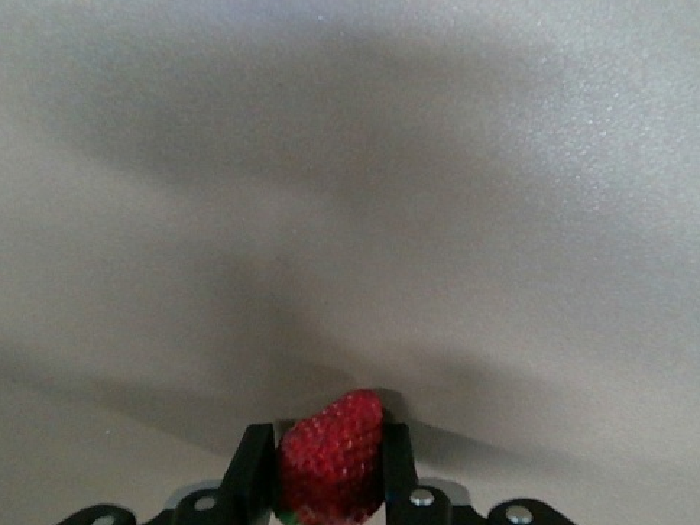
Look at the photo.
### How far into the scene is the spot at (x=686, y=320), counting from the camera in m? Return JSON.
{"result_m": 0.136}

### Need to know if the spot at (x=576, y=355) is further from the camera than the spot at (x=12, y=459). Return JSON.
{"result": false}

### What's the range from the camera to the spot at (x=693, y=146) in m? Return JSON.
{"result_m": 0.125}

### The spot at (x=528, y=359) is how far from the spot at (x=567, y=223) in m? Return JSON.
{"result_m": 0.037}

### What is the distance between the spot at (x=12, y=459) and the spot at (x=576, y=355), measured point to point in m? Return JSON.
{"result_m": 0.169}

